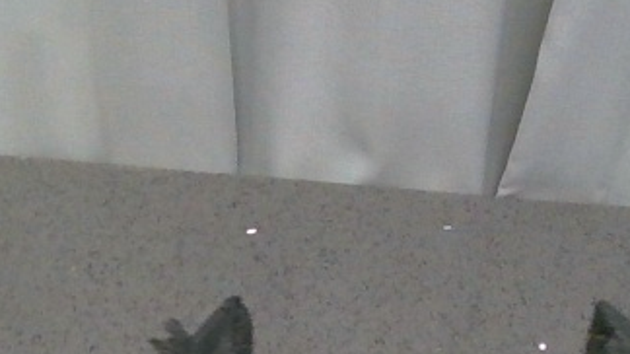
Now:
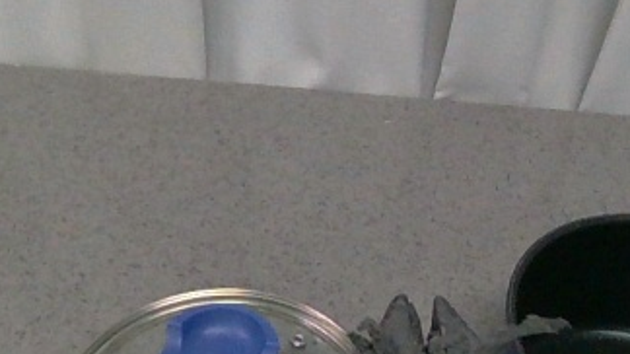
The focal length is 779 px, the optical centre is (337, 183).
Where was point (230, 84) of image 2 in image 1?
[265, 180]
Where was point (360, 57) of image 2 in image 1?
[415, 151]
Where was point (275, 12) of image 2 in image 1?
[317, 101]
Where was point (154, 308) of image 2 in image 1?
out of view
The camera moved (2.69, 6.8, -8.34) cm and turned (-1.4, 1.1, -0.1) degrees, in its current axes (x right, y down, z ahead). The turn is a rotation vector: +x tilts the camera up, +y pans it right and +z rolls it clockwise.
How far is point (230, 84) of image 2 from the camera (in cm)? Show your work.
Same point in image 1: (265, 180)
Lens distortion: small
With the camera's turn undone = (265, 180) rotated by (1.4, -1.1, 0.1) degrees = (250, 161)
Shift in y = 161 - 84 = 77 px
Pixels from centre = 161 - 183 = -22 px
Depth = (focal length × move down - pixels from centre × move ahead) / shift = (779 × 6.8 - (-22) × (-8.34)) / 77 = (5297.2 - 183.48) / 77 = 5113.72 / 77 = 66.4 cm
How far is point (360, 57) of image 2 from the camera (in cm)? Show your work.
Same point in image 1: (415, 151)
Lens distortion: small
With the camera's turn undone = (415, 151) rotated by (1.4, -1.1, 0.1) degrees = (400, 132)
Shift in y = 132 - 57 = 75 px
Pixels from centre = 132 - 183 = -51 px
Depth = (focal length × move down - pixels from centre × move ahead) / shift = (779 × 6.8 - (-51) × (-8.34)) / 75 = (5297.2 - 425.34) / 75 = 4871.86 / 75 = 65.0 cm
